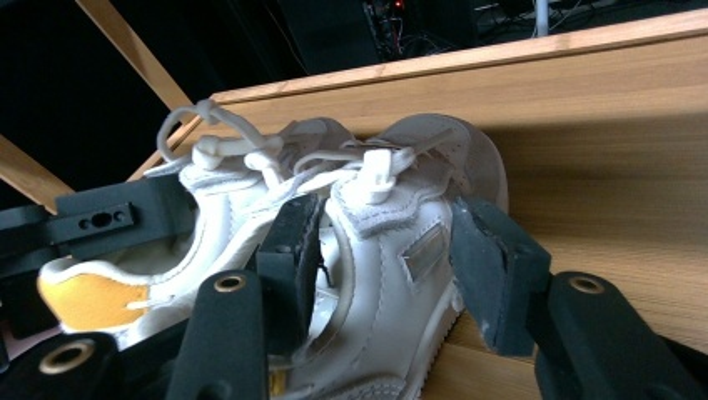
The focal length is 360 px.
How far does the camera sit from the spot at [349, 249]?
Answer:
about 9.1 cm
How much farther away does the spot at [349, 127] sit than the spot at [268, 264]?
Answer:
about 17.9 cm
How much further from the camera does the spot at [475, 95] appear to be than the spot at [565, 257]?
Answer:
about 9.1 cm
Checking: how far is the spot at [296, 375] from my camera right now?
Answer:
about 8.7 cm
